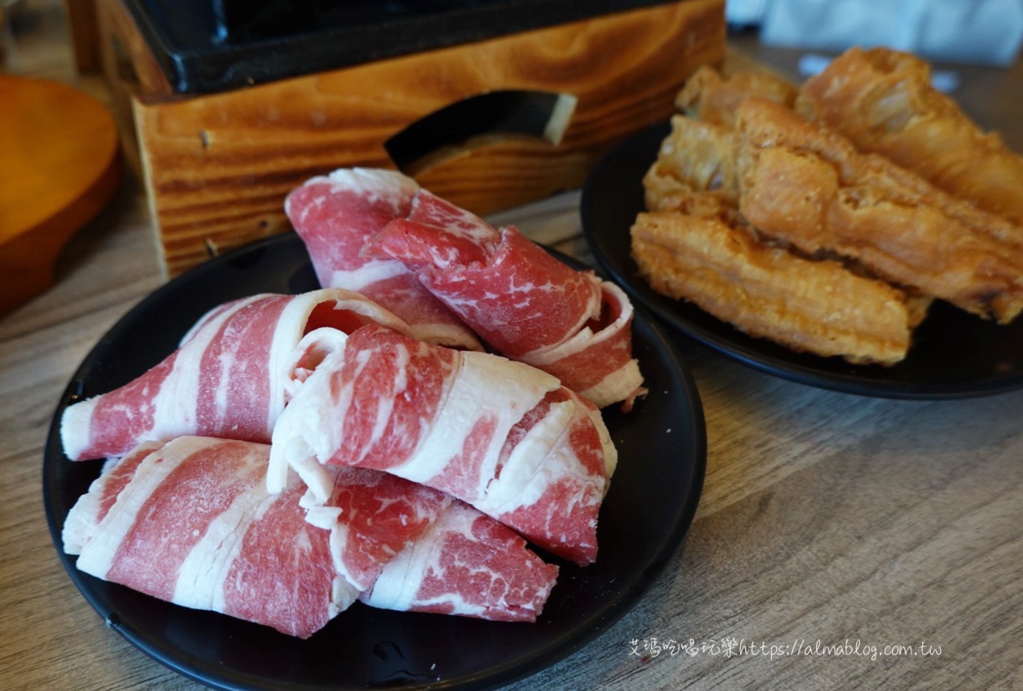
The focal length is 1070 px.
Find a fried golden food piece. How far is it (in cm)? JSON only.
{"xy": [772, 288], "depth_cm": 35.1}
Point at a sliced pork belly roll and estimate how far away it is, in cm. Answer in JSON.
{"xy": [287, 547], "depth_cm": 27.9}
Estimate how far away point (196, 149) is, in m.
0.370
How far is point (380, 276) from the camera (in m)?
0.341
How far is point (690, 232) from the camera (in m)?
0.359
